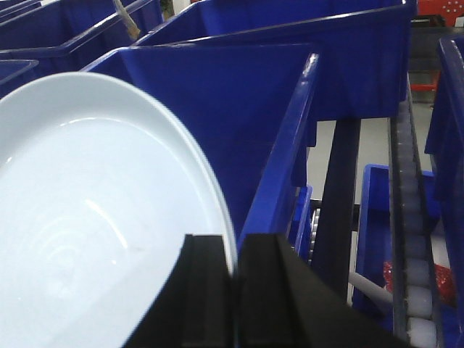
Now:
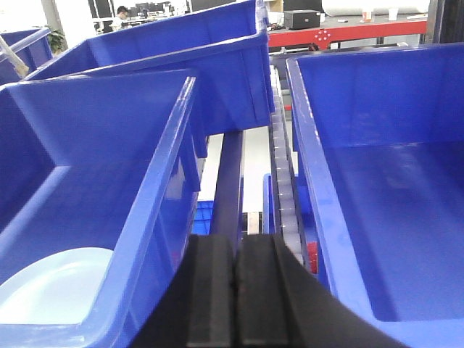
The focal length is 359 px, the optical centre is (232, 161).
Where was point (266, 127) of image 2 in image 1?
[388, 118]
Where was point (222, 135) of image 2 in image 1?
[334, 122]
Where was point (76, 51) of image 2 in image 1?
[186, 15]
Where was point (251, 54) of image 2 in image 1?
[390, 29]
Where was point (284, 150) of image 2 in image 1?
[410, 148]
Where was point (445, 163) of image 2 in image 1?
out of view
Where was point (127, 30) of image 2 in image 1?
out of view
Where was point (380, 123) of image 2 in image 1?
out of view
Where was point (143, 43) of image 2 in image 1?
[255, 10]
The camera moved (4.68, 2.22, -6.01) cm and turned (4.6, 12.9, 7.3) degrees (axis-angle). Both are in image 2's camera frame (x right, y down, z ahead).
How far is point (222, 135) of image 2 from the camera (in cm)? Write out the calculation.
Match in image 1: (334, 122)
Lens distortion: small
With the camera's turn undone = (334, 122) rotated by (-4.6, -12.9, -7.3) degrees = (247, 145)
Parallax in x = 247 - 222 = 25 px
Pixels from centre = 247 - 232 = 15 px
Depth = (focal length · move right - pixels from centre · move ahead) / parallax = (359 · 4.68 - 15 · (-6.01)) / 25 = (1680.12 - (-90.15)) / 25 = 1770.27 / 25 = 70.8 cm
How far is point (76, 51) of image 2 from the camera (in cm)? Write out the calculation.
Match in image 1: (186, 15)
Lens distortion: small
With the camera's turn undone = (186, 15) rotated by (-4.6, -12.9, -7.3) degrees = (85, 52)
Parallax in x = 85 - 76 = 9 px, too small to triangulate
Depth by eye ≈ 87.6 cm
